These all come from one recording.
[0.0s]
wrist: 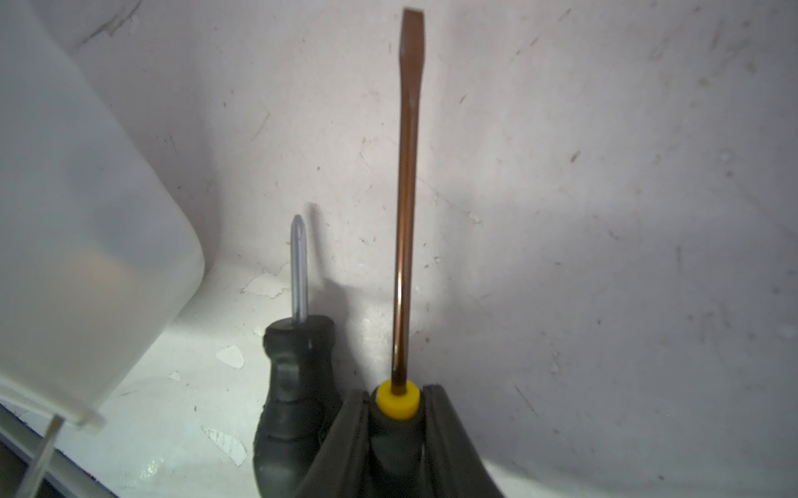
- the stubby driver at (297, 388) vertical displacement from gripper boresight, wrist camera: 0.002 meters up
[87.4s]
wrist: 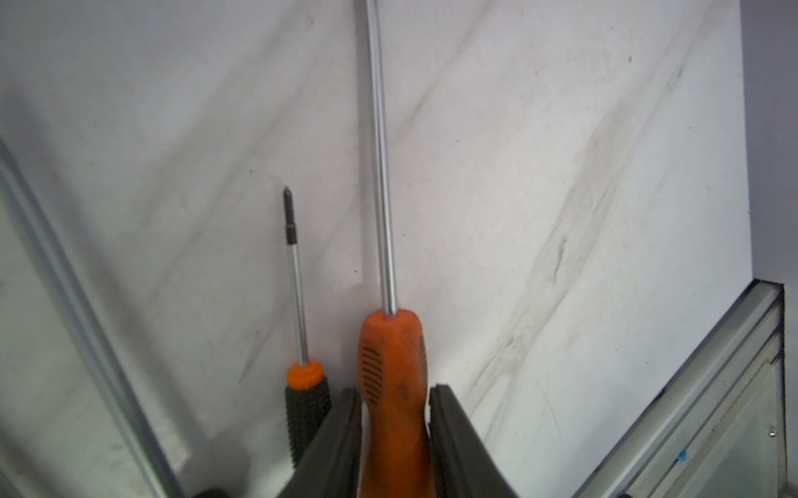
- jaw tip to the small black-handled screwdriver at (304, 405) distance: 0.031 meters
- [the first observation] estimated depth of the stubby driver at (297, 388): 0.098 meters
